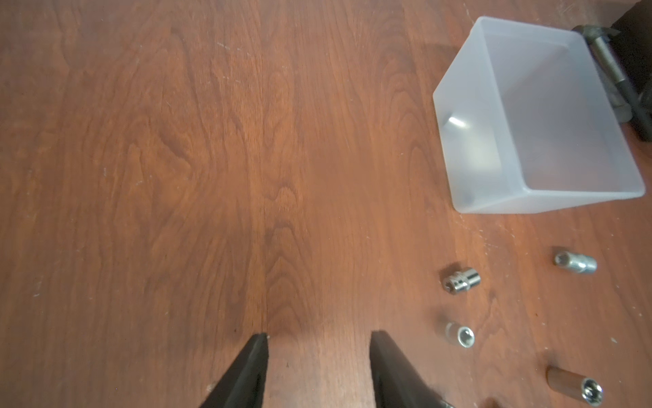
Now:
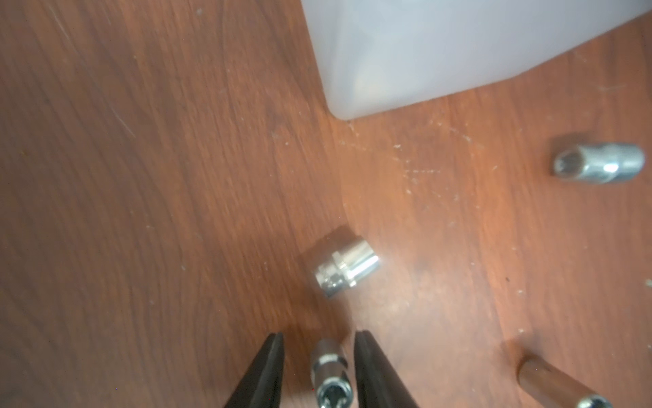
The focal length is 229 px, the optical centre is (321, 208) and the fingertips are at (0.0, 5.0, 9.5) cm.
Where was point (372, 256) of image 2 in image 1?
[477, 276]
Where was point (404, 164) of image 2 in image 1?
[484, 240]
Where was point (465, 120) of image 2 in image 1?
[511, 227]
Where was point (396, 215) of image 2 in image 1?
[480, 263]
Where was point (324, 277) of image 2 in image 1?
[455, 280]
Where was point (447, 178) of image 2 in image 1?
[504, 252]
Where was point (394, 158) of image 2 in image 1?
[479, 236]
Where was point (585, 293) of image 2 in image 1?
[579, 335]
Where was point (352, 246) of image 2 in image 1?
[467, 270]
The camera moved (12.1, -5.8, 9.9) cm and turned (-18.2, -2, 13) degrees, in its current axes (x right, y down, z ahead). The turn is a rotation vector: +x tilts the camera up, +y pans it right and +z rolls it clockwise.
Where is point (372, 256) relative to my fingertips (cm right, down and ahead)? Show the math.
Same point in image 1: (477, 276)
Lens distortion: small
Corrected for the turn = (477, 276) rotated by (18.2, 2, -13) degrees = (489, 165)
Disparity in x = 489 - 372 = 117 px
Pixels from centre = 489 - 321 = 168 px
Depth = (focal length * move right - pixels from centre * move ahead) / disparity = (229 * 12.1 - 168 * 9.9) / 117 = (2770.9 - 1663.2) / 117 = 1107.7 / 117 = 9.5 cm
Right of the camera = (x - centre x) * depth / focal length = (372 - 321) * 9.5 / 229 = 2.1 cm
Down from the camera = (y - centre y) * depth / focal length = (256 - 208) * 9.5 / 229 = 2.0 cm
Offset = (right, down, depth) - fingertips = (2.1, 2.0, 9.5) - (0.0, 5.0, 9.5) = (2.1, -3.0, 0.0) cm
Between the fingers? no
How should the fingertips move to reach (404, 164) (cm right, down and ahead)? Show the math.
Same point in image 1: (484, 240)
Lens distortion: small
Corrected for the turn = (484, 240) rotated by (18.2, 2, -13) degrees = (497, 126)
Disparity in x = 497 - 404 = 93 px
Pixels from centre = 497 - 321 = 176 px
Depth = (focal length * move right - pixels from centre * move ahead) / disparity = (229 * 12.1 - 176 * 9.9) / 93 = (2770.9 - 1742.4) / 93 = 1028.5 / 93 = 11.1 cm
Right of the camera: about 4.1 cm
Down from the camera: about -2.0 cm
Offset = (right, down, depth) - fingertips = (4.1, -2.0, 11.1) - (0.0, 5.0, 9.5) = (4.1, -7.0, 1.6) cm
Between the fingers? no
